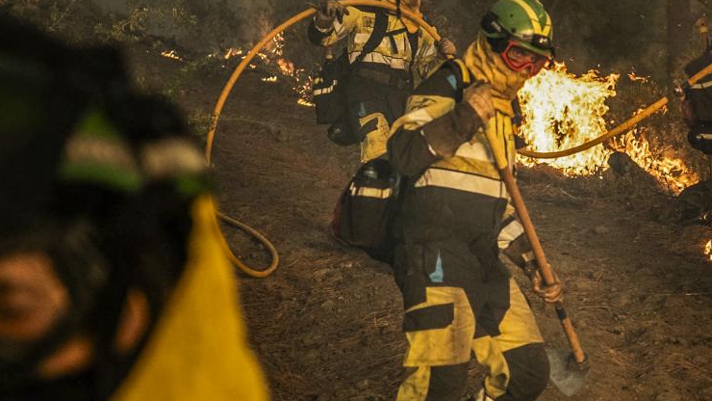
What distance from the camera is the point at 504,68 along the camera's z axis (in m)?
5.60

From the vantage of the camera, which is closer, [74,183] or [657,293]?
[74,183]

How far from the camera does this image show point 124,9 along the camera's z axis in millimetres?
23495

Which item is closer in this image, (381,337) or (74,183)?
(74,183)

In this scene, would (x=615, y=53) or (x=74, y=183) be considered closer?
(x=74, y=183)

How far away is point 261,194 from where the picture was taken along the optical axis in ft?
35.5

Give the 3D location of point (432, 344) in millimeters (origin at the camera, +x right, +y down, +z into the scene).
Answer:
(399, 748, 5129)

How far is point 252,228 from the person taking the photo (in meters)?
9.27

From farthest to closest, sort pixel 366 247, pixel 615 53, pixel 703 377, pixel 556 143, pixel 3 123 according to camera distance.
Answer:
pixel 615 53 > pixel 556 143 > pixel 703 377 > pixel 366 247 > pixel 3 123

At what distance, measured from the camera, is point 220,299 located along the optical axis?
1.19m

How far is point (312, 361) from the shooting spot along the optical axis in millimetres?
7513

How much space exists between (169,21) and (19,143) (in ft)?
83.4

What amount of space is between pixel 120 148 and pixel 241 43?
18633 millimetres

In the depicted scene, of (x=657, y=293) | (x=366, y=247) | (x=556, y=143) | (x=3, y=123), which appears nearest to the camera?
(x=3, y=123)

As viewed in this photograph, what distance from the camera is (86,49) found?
126 cm

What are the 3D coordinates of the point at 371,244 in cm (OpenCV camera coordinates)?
(9, 24, 535)

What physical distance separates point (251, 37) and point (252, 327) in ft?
41.2

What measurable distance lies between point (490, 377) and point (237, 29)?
15007 millimetres

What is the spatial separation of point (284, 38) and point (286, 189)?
835 cm

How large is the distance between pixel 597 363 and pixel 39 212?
6714mm

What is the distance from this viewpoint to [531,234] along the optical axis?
214 inches

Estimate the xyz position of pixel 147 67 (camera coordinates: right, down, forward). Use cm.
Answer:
(-294, -188, 1481)

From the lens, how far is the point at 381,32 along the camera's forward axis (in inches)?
358
